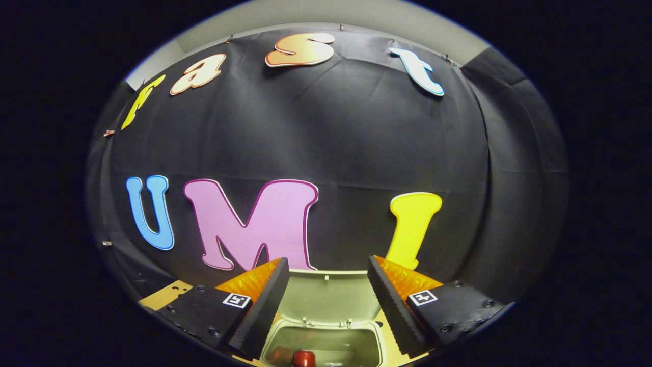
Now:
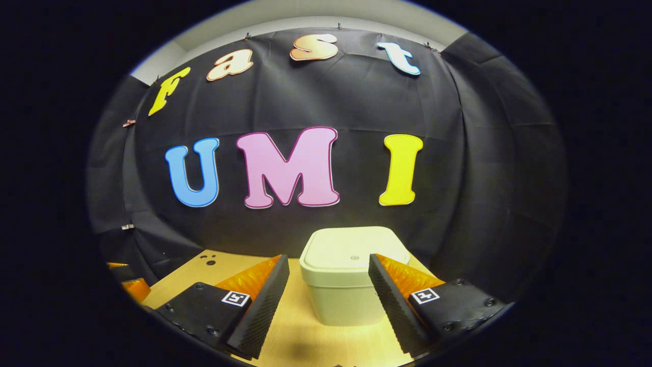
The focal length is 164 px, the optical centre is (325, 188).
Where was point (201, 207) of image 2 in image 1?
[162, 249]
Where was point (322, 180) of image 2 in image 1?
[295, 255]
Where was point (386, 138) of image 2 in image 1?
[394, 201]
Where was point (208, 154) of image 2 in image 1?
[158, 196]
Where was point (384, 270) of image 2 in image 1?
on the gripper
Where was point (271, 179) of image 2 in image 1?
[228, 244]
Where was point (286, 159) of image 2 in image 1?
[244, 223]
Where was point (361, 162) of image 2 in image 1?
[352, 233]
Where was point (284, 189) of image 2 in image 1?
[245, 257]
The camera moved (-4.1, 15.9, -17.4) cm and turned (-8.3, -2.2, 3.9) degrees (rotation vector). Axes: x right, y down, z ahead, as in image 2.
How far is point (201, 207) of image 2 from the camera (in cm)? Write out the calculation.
Match in image 1: (162, 249)
Lens distortion: too large to triangulate
Depth ≈ 55.6 cm
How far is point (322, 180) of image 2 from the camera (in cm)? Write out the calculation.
Match in image 1: (295, 255)
Lens distortion: too large to triangulate
Depth ≈ 55.5 cm
